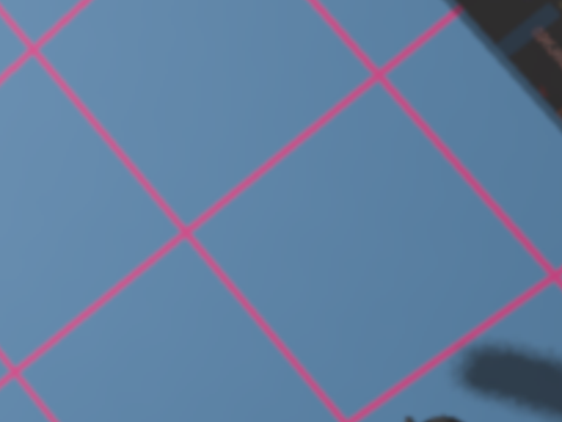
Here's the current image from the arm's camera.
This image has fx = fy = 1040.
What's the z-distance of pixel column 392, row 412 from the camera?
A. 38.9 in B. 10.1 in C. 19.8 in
B
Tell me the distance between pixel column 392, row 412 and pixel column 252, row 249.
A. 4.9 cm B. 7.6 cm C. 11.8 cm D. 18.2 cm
A
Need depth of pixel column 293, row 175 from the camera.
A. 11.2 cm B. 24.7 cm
B
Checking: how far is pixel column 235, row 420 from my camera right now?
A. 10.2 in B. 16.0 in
A
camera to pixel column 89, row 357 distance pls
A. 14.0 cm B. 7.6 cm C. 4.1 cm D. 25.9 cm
D
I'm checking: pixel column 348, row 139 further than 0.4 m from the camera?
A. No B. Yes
A
